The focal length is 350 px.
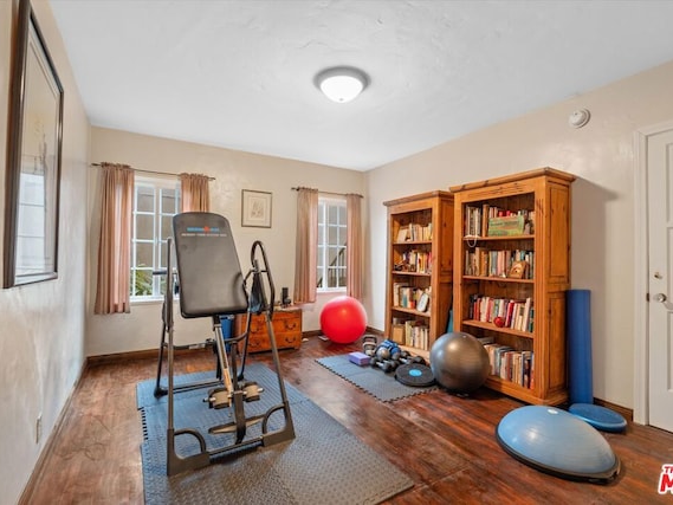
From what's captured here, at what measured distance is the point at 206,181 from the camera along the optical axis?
4.29 meters

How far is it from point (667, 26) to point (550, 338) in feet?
7.15

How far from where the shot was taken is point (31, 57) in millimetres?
1624

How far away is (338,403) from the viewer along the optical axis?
2889mm

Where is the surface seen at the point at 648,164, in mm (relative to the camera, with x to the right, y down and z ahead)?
(2265, -635, 2550)

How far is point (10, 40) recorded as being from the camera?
4.71 feet

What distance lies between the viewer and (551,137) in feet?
10.4

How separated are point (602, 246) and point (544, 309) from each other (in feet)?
2.26

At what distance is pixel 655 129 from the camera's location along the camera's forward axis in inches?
98.9

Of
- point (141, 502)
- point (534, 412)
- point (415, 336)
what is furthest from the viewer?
point (415, 336)

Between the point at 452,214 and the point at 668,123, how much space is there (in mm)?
1892

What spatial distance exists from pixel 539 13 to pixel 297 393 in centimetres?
318

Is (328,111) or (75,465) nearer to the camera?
(75,465)

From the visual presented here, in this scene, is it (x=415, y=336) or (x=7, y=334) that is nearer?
(x=7, y=334)

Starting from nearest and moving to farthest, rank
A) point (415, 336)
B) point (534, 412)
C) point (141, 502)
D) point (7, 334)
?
point (7, 334) < point (141, 502) < point (534, 412) < point (415, 336)

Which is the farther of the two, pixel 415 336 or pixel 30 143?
pixel 415 336

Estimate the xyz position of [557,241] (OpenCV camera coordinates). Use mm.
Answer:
(1822, -88, 2897)

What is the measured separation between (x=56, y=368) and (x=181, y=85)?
7.48 ft

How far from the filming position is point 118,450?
218cm

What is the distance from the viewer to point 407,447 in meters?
2.23

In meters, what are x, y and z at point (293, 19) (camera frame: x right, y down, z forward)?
(-0.25, -1.39, 2.09)

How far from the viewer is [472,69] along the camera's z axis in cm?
260

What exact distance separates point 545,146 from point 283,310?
11.0 ft
